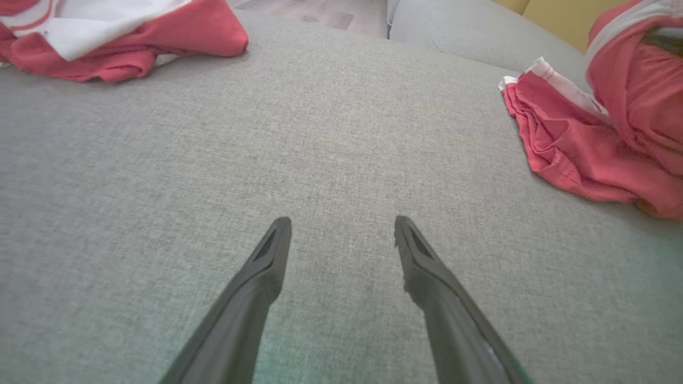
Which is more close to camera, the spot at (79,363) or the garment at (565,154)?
The spot at (79,363).
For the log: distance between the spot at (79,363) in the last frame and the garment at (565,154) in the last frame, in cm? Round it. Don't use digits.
Twenty-seven centimetres.
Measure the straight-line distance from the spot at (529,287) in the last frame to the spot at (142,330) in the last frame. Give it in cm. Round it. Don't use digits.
Seventeen centimetres.
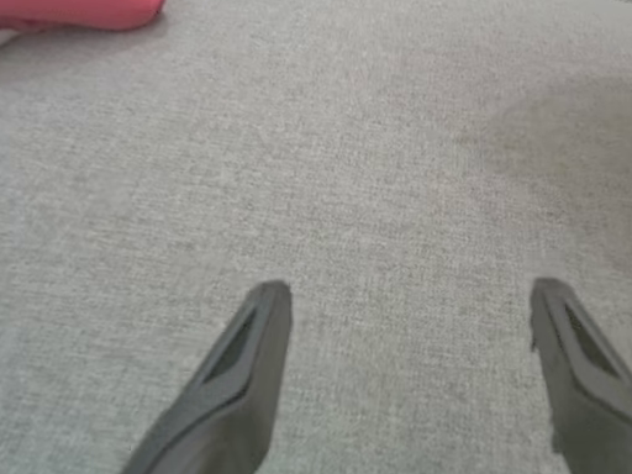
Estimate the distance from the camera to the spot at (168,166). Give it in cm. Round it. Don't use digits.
Twenty centimetres.
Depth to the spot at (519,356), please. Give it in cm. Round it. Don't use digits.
Fifteen centimetres.
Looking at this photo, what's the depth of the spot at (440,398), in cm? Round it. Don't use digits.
Fifteen centimetres.
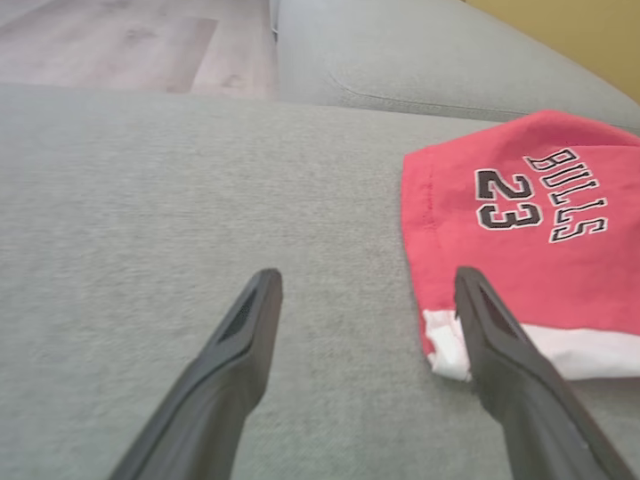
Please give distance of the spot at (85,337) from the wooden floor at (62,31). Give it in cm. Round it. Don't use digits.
One hundred ninety-three centimetres.
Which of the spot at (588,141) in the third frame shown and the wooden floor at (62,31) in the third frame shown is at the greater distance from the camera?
The wooden floor at (62,31) in the third frame shown.
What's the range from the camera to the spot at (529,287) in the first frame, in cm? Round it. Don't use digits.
Thirteen centimetres.
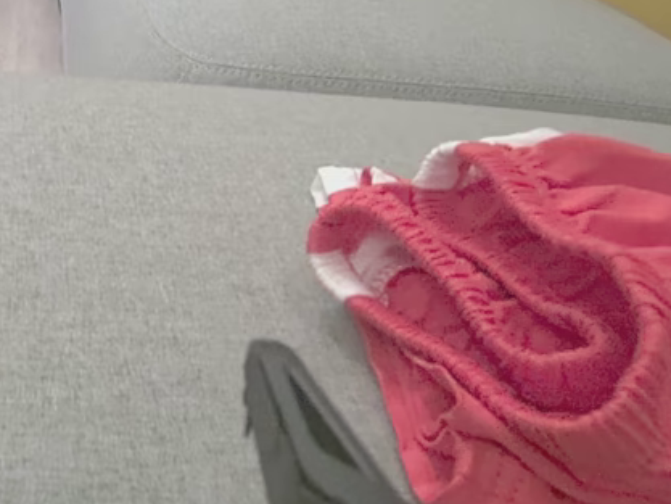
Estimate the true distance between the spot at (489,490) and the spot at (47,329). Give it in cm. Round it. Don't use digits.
Twelve centimetres.
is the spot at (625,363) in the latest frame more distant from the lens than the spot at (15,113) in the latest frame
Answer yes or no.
No.
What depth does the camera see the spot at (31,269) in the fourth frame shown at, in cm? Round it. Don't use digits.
Twenty-three centimetres.
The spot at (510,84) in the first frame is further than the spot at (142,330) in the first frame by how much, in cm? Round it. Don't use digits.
Fifteen centimetres.
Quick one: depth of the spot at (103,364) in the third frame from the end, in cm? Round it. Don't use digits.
Fifteen centimetres.
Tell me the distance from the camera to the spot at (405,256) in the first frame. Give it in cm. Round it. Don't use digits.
Nine centimetres.
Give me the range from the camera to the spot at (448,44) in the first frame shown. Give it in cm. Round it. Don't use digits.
Fifty-five centimetres.
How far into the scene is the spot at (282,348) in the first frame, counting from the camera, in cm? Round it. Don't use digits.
Ten centimetres.
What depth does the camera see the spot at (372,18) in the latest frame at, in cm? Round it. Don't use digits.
Seventy centimetres.
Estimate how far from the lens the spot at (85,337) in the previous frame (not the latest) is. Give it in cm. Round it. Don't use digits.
Sixteen centimetres.
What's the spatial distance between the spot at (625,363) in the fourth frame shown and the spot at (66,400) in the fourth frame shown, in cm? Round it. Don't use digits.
Thirteen centimetres.
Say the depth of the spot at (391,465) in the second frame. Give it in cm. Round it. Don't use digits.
Thirteen centimetres.
